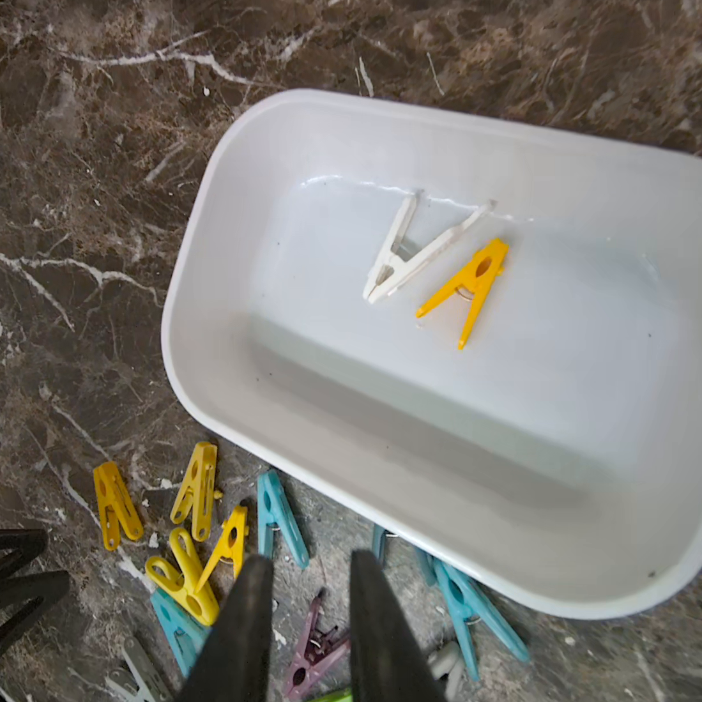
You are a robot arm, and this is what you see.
**My fingers vs the yellow clothespin seen at (470, 287): how far apart, left to right?**
right: 8.2 cm

**What's the approach-axis offset to the yellow clothespin seen at (470, 287) from the fingertips?**
approximately 14.6 cm

**Distance and direction, both horizontal and vertical, from the gripper's aim to the white clothespin seen at (404, 273)?**
right: 5.0 cm / up: 1.1 cm

**Measured only along the gripper's pointing direction, how far away from the fingertips is the white clothespin seen at (404, 273)?**
approximately 15.9 cm

